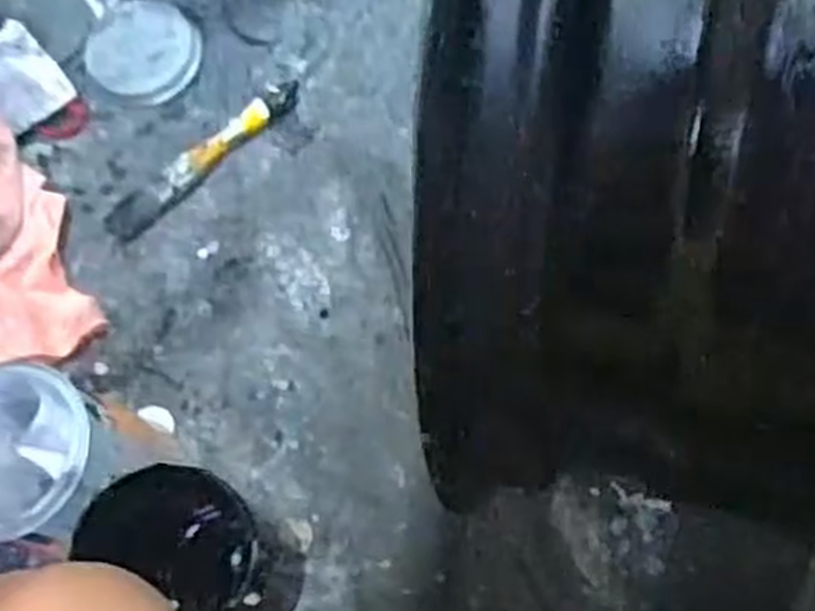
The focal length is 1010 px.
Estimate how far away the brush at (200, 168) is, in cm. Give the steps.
Edge pixels: (110, 234), (299, 87)
Actual size across the line of sight ≈ 18.2 cm
Size in pixels = √((299 − 110)² + (234 − 87)²) = 239 px
Distance = focal length × actual size / size in pixels = 1010 × 18.2 / 239 = 76.9 cm
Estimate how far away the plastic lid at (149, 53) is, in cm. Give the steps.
Edge pixels: (82, 55), (203, 54)
Actual size across the line of sight ≈ 9.6 cm
Size in pixels = √((203 − 82)² + (55 − 54)²) = 121 px
Distance = focal length × actual size / size in pixels = 1010 × 9.6 / 121 = 80.1 cm
